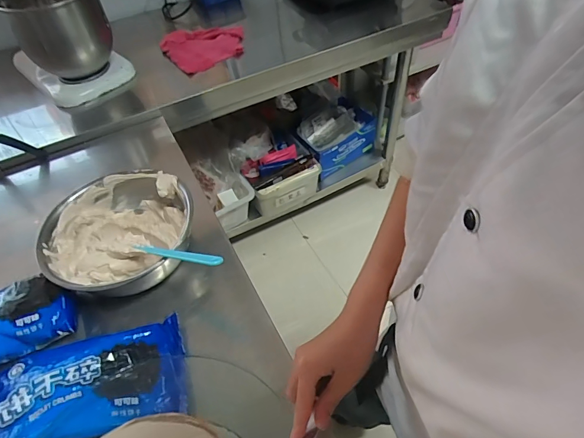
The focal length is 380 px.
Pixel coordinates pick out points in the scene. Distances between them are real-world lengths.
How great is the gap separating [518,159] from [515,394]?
127 millimetres

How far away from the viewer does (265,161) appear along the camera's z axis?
150.6cm

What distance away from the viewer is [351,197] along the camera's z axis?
1833mm

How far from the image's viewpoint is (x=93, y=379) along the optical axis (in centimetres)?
49.2

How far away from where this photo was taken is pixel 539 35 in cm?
19.2

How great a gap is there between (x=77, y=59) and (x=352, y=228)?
1320mm

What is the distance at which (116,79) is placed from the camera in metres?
1.067

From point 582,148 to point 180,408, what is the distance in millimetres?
492

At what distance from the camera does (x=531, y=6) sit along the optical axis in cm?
18.8

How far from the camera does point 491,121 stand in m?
0.224

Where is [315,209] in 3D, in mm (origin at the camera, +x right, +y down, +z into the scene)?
(111, -46, 1792)

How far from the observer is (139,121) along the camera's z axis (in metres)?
0.960

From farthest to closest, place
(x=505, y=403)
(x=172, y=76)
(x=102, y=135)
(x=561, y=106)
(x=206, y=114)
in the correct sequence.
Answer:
(x=172, y=76) → (x=206, y=114) → (x=102, y=135) → (x=505, y=403) → (x=561, y=106)

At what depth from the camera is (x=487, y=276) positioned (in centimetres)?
20.3

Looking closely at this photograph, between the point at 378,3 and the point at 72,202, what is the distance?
112.6 cm

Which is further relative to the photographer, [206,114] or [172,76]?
[172,76]

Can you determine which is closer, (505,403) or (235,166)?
(505,403)

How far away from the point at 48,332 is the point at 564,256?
0.600m

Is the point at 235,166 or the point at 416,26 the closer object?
the point at 416,26

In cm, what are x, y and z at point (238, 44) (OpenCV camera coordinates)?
(-16.6, -53.7, 116.9)

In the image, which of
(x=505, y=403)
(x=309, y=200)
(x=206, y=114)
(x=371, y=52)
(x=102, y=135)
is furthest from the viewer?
(x=309, y=200)

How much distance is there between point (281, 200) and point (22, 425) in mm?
1131

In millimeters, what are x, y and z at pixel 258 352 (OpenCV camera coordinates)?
(-48, 189, 537)
